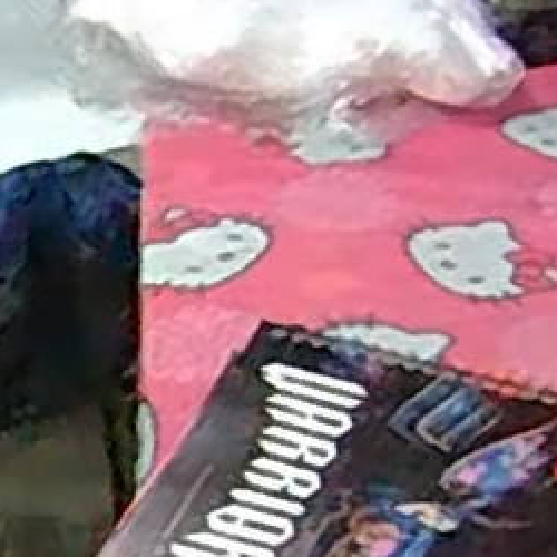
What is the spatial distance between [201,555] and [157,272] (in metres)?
0.36

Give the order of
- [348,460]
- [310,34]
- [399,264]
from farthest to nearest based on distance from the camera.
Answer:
[310,34]
[399,264]
[348,460]

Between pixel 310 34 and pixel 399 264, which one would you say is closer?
pixel 399 264

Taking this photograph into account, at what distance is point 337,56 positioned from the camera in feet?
2.80

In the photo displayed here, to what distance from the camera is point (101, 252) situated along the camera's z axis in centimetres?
128.4

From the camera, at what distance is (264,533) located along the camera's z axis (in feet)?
1.31

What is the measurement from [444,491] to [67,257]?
90.7cm

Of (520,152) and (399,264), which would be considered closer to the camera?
(399,264)

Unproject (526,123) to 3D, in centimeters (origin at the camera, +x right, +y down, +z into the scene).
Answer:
(15.3, -9.5, 88.2)

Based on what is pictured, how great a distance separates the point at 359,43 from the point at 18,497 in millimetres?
775

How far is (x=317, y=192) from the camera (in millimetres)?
823

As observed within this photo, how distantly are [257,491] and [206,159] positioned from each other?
471 millimetres

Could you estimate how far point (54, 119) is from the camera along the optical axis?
127.7cm

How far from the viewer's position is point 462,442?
435mm

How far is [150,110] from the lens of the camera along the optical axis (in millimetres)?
891

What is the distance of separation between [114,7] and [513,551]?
579mm

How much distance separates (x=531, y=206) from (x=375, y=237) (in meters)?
0.09

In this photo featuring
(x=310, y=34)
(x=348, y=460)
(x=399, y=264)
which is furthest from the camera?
(x=310, y=34)

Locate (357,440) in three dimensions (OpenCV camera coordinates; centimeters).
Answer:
(2.4, 4.9, 43.4)

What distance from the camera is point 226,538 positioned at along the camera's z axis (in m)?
0.40

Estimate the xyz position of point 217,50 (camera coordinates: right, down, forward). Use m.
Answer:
(-0.037, -0.138, 0.865)

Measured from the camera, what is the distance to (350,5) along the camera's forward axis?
0.87 m
